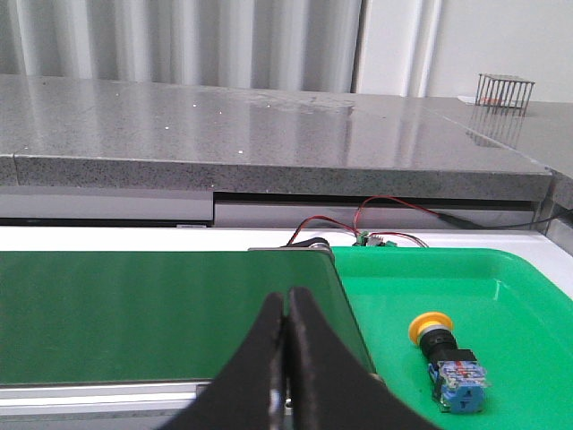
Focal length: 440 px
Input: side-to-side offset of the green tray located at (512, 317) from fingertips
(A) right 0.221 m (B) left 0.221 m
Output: (A) right 0.221 m
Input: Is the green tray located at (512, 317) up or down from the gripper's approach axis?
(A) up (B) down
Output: (B) down
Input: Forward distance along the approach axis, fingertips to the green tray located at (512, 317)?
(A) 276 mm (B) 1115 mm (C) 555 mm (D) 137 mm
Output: (A) 276 mm
